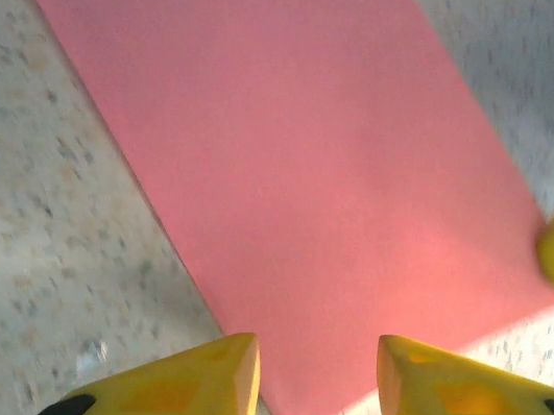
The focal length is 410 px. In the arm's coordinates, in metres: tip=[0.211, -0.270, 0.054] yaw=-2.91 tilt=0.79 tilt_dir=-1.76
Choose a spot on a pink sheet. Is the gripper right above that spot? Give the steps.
Pink sheet: at (334, 188)
Going straight down, the gripper lands at: (268, 341)
Offset right in the image ≈ 0.021 m
Offset up in the image ≈ 0.053 m
Image right, in the arm's axes = (cos(yaw), sin(yaw)) = (cos(-2.91), sin(-2.91)) = (-0.973, -0.230)
Image up, in the arm's axes = (-sin(yaw), cos(yaw)) = (0.230, -0.973)
Move = offset right × image right + offset up × image up = 0.021 × (-0.973, -0.230) + 0.053 × (0.230, -0.973) = (-0.008, -0.056) m
Goal = tip + move = (0.211, -0.270) + (-0.008, -0.056) = (0.203, -0.326) m
Length of the move = √((-0.008)² + (-0.056)²) = 0.057 m
Lined up (within 0.02 m)? 0.057 ≥ 0.02, so no
